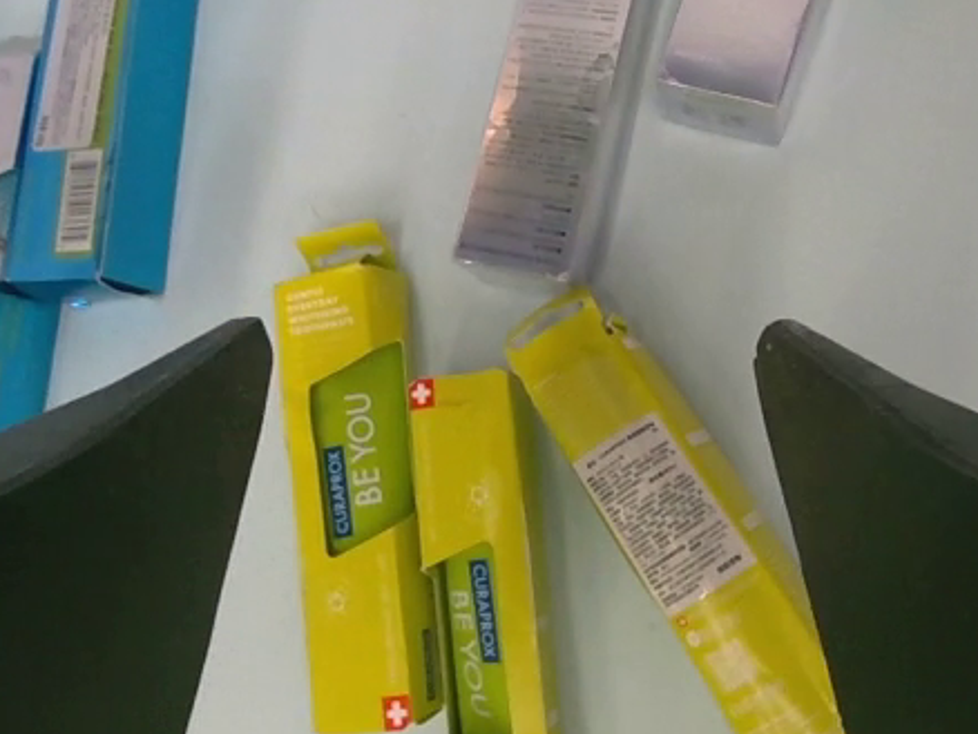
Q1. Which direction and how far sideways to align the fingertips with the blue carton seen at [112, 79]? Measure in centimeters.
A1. left 16.8 cm

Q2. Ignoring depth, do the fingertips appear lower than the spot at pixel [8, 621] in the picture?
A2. no

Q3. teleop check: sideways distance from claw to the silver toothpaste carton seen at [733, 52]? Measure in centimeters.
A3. right 7.5 cm

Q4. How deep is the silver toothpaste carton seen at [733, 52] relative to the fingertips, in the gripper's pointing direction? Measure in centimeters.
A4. 15.5 cm

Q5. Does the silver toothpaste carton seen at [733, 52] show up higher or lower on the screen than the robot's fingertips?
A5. higher

